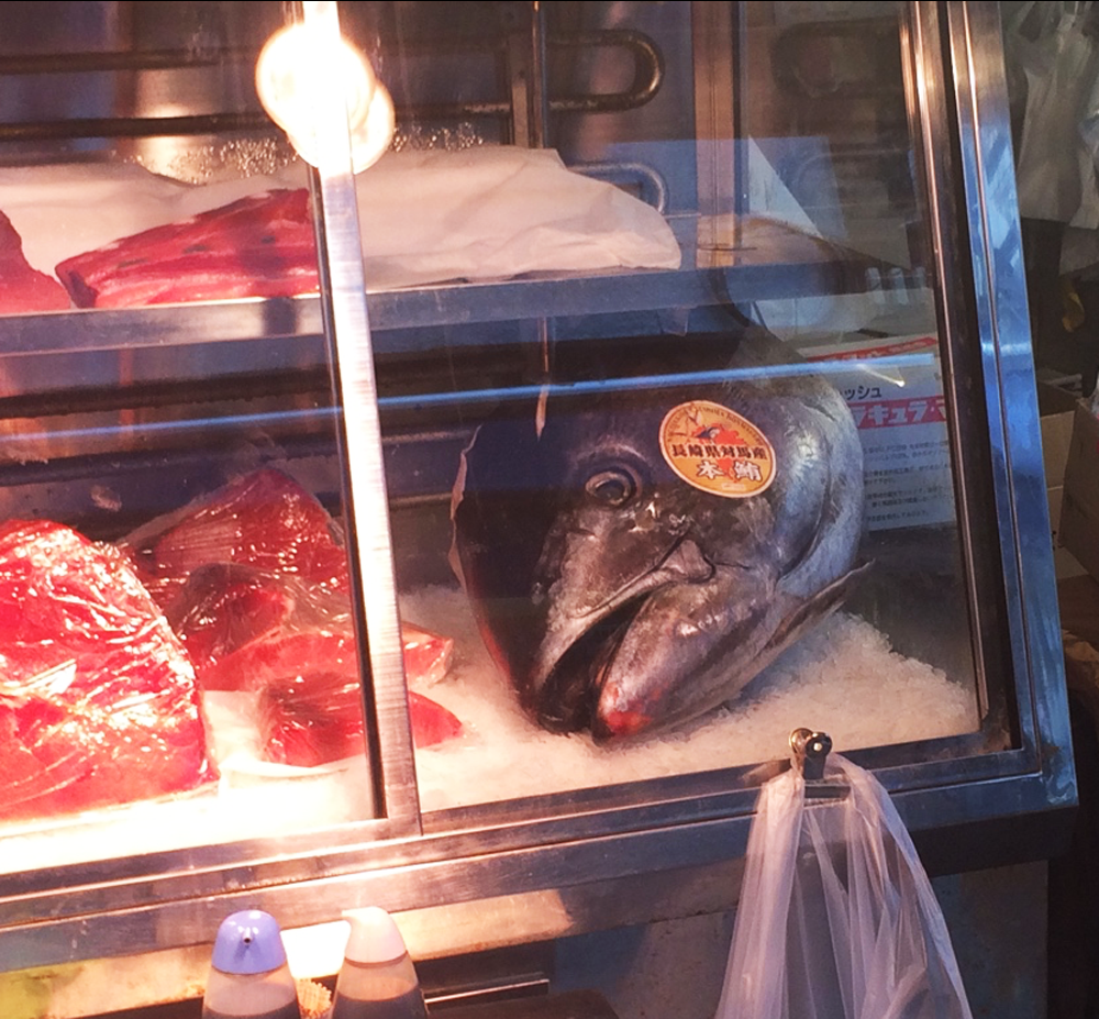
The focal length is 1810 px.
Checking: how far is the round orange sticker at pixel [717, 450] from my camera right now? [meters] Digits only.
1.28
Checking: how far is the tuna head at pixel [661, 546] from my camera right now? [meters] Digits only.
1.24
Checking: how far is the spot at [797, 808] from my camera right now? [meters] Digits only.
1.15
